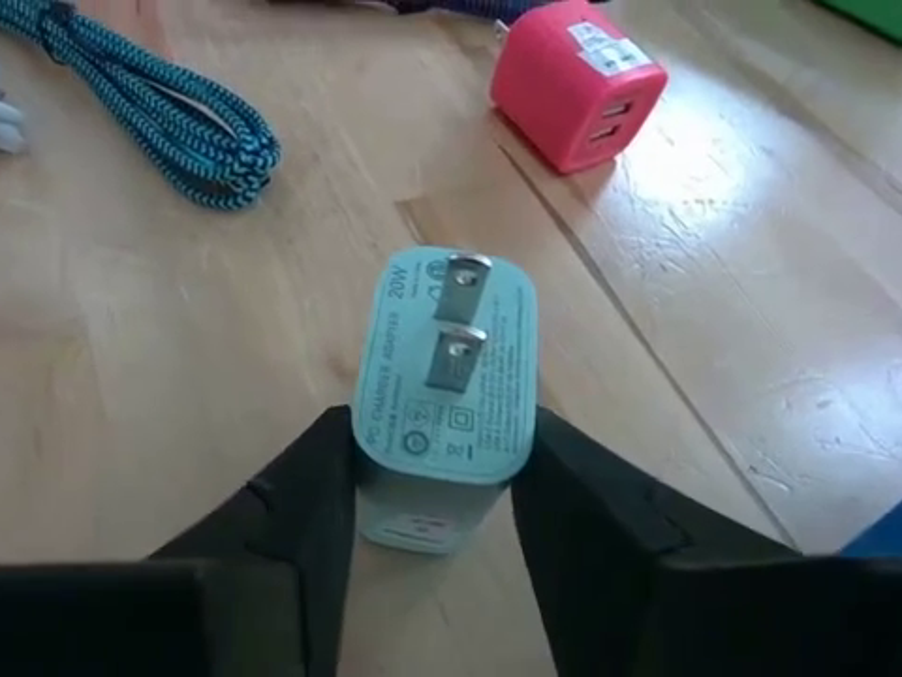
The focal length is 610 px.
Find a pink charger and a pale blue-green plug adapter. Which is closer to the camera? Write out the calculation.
Pink charger: at (579, 81), depth ≈ 17.4 cm
Pale blue-green plug adapter: at (450, 365), depth ≈ 9.7 cm
Depths: 9.7 < 17.4
Closer to the camera: pale blue-green plug adapter
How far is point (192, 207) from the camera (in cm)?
17.0
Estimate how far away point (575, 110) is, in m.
0.177
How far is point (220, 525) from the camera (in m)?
0.065
